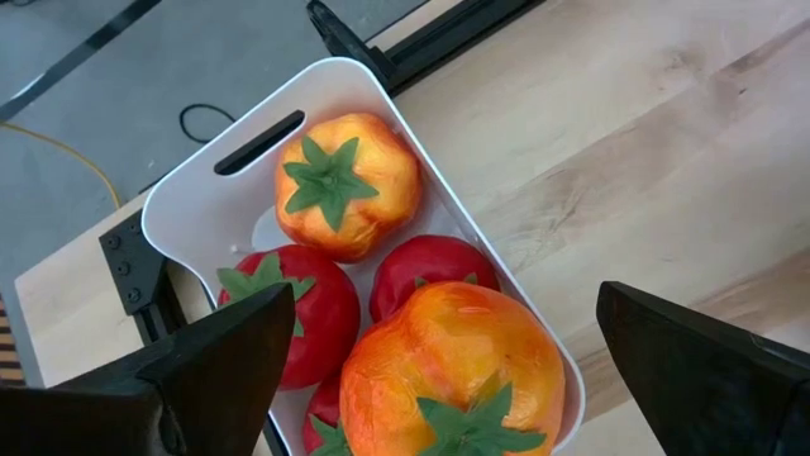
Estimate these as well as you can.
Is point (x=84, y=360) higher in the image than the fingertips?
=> No.
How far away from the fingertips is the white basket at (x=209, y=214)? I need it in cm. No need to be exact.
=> The gap is 17 cm.
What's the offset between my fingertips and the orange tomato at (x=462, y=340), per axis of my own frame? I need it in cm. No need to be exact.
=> Shift 1 cm to the right, 2 cm down and 1 cm forward.
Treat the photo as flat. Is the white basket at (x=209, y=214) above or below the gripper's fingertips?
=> In the photo, the white basket at (x=209, y=214) is above the gripper's fingertips.
